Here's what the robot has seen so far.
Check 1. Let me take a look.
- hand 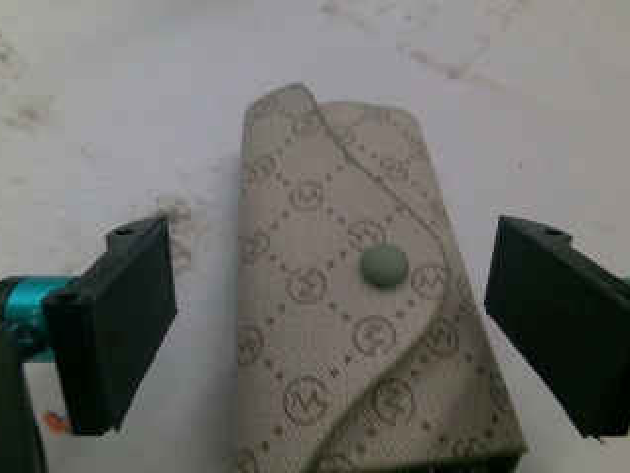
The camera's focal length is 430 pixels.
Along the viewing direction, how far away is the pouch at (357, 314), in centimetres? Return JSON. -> {"result_cm": 9.0}
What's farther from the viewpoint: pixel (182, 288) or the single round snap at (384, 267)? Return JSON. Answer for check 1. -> {"result": "pixel (182, 288)"}
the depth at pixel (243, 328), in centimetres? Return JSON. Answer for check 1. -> {"result_cm": 9.4}
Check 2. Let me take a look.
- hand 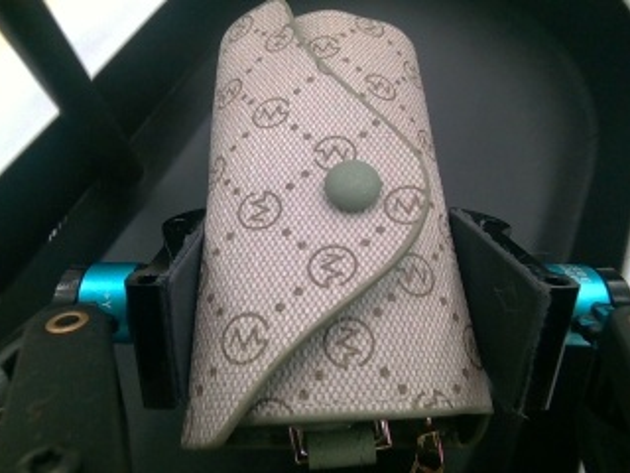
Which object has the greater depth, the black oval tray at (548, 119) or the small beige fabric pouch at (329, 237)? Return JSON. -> {"result": "black oval tray"}
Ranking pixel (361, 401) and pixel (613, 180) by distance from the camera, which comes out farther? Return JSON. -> {"result": "pixel (613, 180)"}
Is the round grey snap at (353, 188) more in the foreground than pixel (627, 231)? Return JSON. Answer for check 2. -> {"result": true}
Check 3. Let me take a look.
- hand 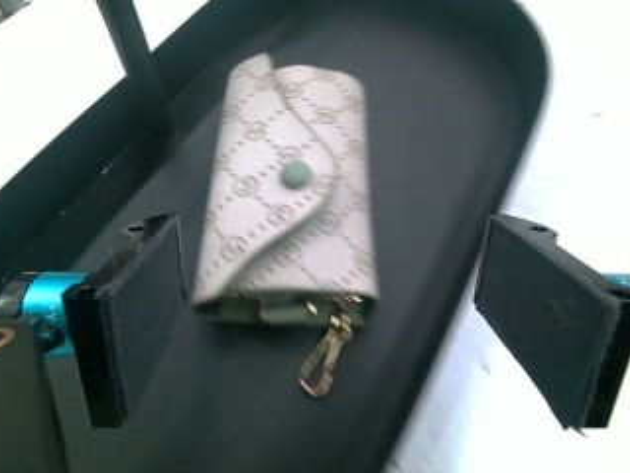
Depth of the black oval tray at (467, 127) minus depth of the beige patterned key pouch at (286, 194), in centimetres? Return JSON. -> {"result_cm": 6.8}
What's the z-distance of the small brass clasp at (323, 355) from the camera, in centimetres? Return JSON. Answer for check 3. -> {"result_cm": 14.8}
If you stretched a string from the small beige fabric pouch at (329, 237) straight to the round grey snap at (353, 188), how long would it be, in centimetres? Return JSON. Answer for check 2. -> {"result_cm": 1.0}
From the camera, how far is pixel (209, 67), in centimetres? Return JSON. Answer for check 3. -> {"result_cm": 21.6}
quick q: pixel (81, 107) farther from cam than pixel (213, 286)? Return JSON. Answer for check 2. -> {"result": true}
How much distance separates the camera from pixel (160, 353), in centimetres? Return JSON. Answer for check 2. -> {"result_cm": 7.0}
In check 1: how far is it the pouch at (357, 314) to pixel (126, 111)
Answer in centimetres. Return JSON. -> {"result_cm": 12.2}
